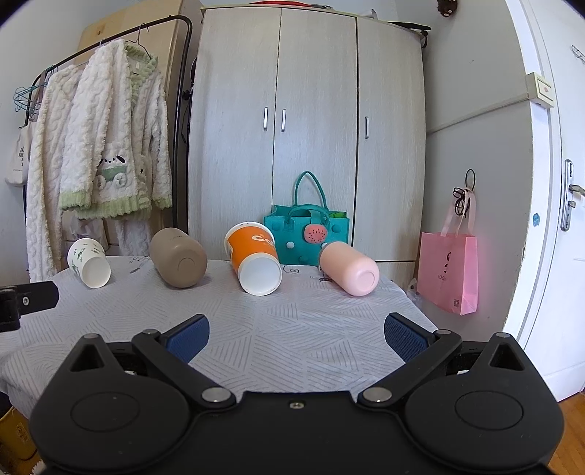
Q: Which way must the pink paper bag at pixel [449, 270] move to reach the teal felt bag at pixel [307, 234], left or right?
Options: left | right
A: left
Q: Can you tell whether the teal felt bag at pixel [307, 234] is farther from the camera or closer to it than the orange paper cup at pixel [253, 257]?
Options: farther | closer
A: farther
Q: quick one: does the pink bottle at pixel [348, 268] move right or left to get to the orange paper cup at pixel [253, 257]?
Options: left | right
A: left
Q: The spot occupied by the pink paper bag at pixel [449, 270] is where the grey wardrobe at pixel [311, 128] needs to end up; what move in the camera's left/right, up/down and forward/back directions gets it there?
Options: left 47.4cm / down 57.6cm / back 19.2cm | right 47.4cm / down 57.6cm / back 19.2cm | right 47.4cm / up 57.6cm / back 19.2cm | left 47.4cm / up 57.6cm / back 19.2cm
A: right 47.4cm / down 57.6cm / back 19.2cm
Q: Given a maximum jaw aperture of 9cm, is the pink bottle at pixel [348, 268] narrow enough to be grasped between the jaws?
Options: Yes | No
A: Yes
Q: If the pink bottle at pixel [348, 268] stays put, which way does the tan bottle at pixel [178, 257] go to reach it, right or left?
Options: left | right
A: right
Q: So to get the pink bottle at pixel [348, 268] to the grey wardrobe at pixel [311, 128], are we moving it closer to the camera or farther from the camera?
Options: closer | farther
A: farther
